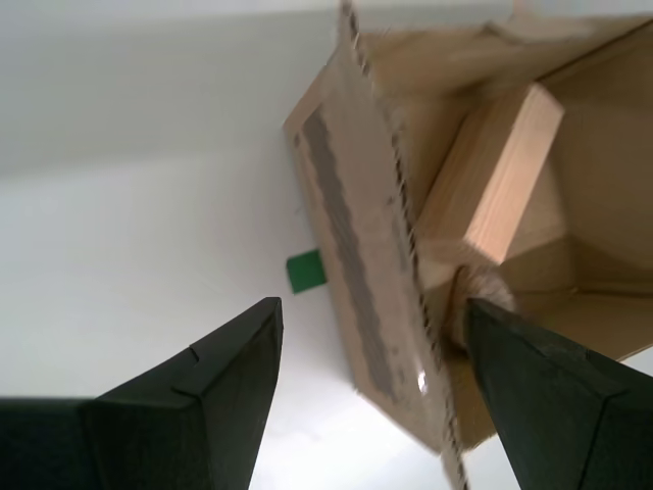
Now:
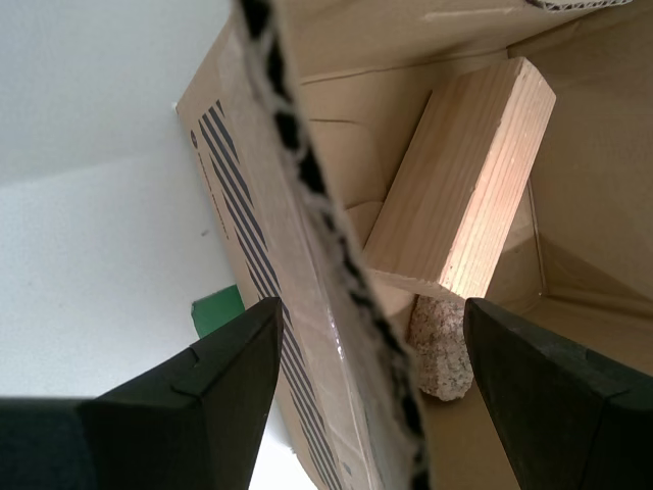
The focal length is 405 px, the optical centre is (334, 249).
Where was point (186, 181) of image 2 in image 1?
[287, 173]
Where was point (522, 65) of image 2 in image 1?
[530, 89]
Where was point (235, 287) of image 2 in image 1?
[317, 250]
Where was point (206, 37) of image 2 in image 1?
[305, 79]
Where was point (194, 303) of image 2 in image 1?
[287, 259]
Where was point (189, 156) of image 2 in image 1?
[290, 157]
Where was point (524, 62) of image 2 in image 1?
[533, 87]
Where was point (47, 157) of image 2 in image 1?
[206, 154]
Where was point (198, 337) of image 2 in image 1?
[289, 284]
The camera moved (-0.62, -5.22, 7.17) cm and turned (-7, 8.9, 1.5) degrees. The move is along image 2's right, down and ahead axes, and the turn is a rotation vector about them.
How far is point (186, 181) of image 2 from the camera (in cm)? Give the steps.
Same point in image 1: (287, 173)
Lens distortion: small
With the camera's turn undone = (287, 173) rotated by (7, -8.9, -1.5) degrees = (216, 119)
Shift in y = 119 - 181 = -62 px
Pixels from centre = 119 - 249 = -130 px
Depth = (focal length * move down - pixels from centre * move ahead) / shift = (405 * (-5.22) - (-130) * 7.17) / (-62) = (-2114.1 - (-932.1)) / (-62) = -1182 / (-62) = 19.1 cm
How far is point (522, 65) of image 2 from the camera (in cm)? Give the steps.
Same point in image 1: (530, 89)
Lens distortion: small
With the camera's turn undone = (530, 89) rotated by (7, -8.9, -1.5) degrees = (461, 36)
Shift in x = 461 - 522 = -61 px
Pixels from centre = 461 - 334 = 127 px
Depth = (focal length * move right - pixels from centre * move ahead) / shift = (405 * (-0.62) - 127 * 7.17) / (-61) = (-251.1 - 910.59) / (-61) = -1161.69 / (-61) = 19.0 cm
